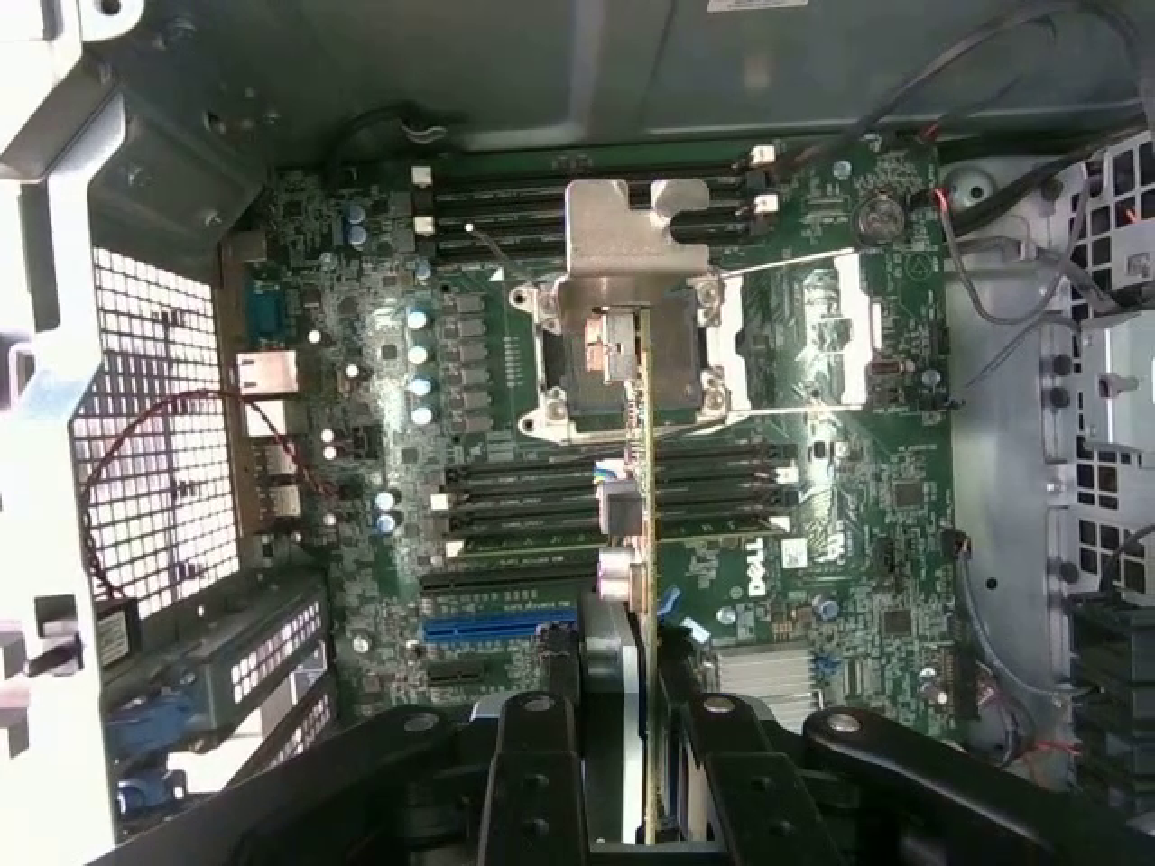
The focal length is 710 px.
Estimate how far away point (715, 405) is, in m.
0.311
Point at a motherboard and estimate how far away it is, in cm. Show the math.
Position in the image: (452, 419)
Endpoints: (251, 463), (949, 433)
Apparent size = √((949 − 251)² + (463 − 433)²) = 699 px
Physical size ≈ 30.6 cm
Distance from the camera = focal length × physical size ÷ apparent size = 710 × 30.6 ÷ 699 = 31.1 cm
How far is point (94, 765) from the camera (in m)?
0.167
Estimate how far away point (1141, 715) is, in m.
0.254
